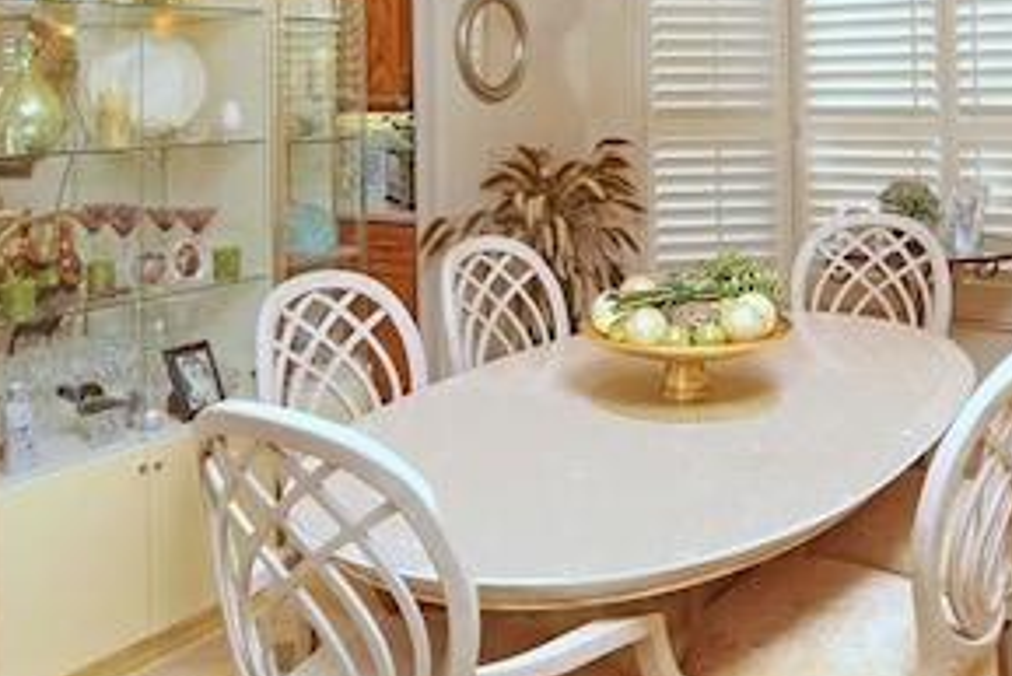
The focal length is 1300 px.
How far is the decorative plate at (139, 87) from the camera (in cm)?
359.4
